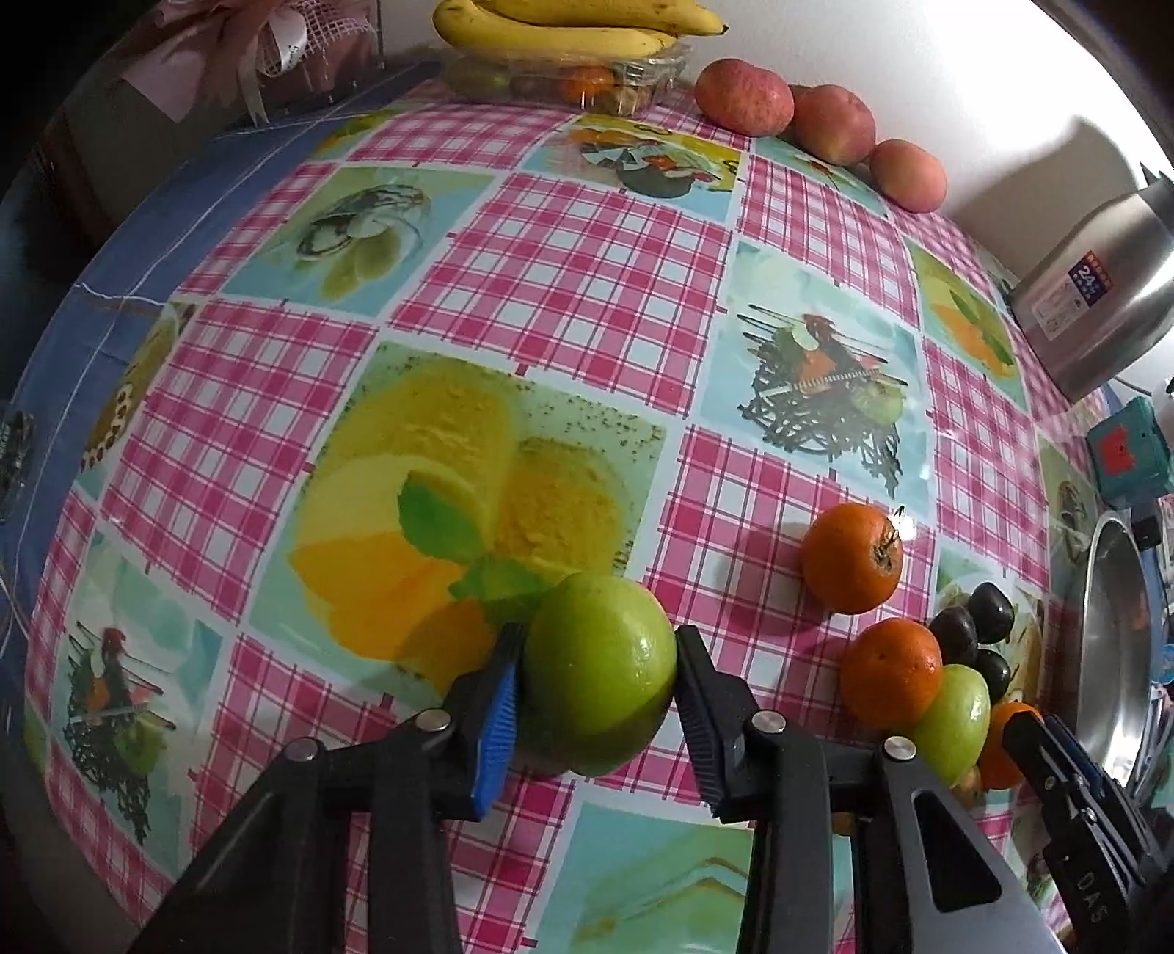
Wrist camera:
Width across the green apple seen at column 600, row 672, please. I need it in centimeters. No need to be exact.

About 3 cm.

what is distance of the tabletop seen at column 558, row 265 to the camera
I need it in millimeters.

About 167 mm.

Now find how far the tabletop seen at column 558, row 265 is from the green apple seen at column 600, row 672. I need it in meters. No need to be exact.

About 0.16 m.

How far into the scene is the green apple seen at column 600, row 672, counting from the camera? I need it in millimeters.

About 91 mm.

